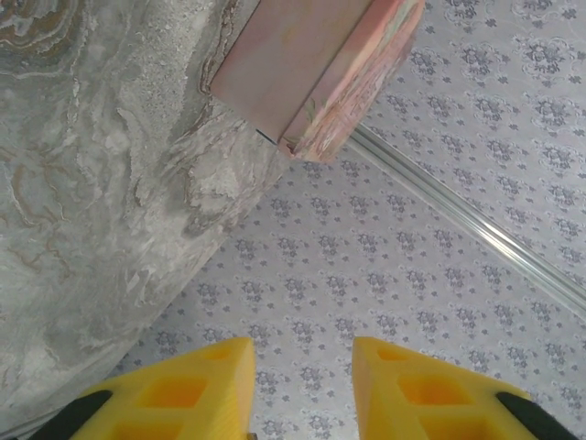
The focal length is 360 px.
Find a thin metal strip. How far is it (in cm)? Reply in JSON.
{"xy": [552, 280], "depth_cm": 77.8}
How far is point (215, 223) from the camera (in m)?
0.545
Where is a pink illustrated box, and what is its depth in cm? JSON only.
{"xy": [306, 68], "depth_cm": 25.9}
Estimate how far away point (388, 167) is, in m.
0.822
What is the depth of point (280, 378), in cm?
68.7
